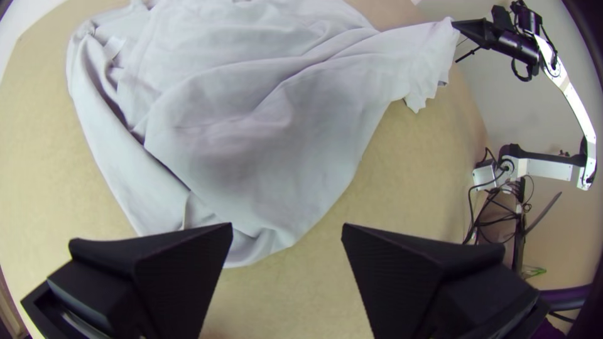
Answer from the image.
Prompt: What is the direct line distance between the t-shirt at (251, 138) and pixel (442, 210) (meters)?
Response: 0.340

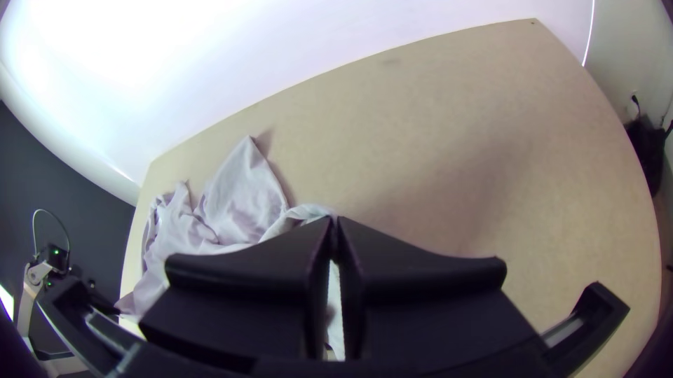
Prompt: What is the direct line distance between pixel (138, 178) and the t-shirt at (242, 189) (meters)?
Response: 0.946

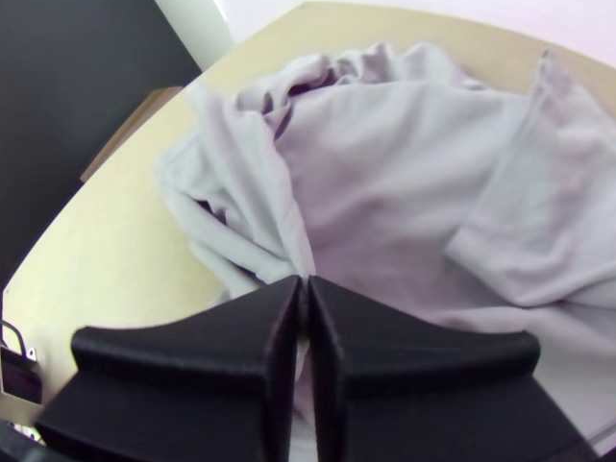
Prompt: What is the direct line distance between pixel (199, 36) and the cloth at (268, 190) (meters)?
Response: 1.172

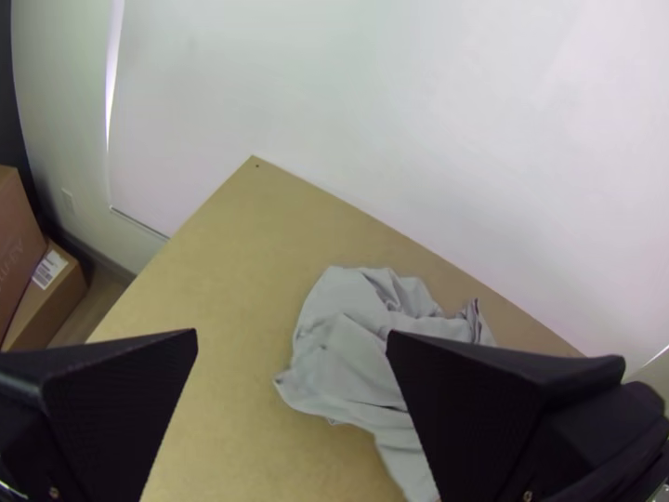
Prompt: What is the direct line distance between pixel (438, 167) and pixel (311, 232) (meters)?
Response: 0.245

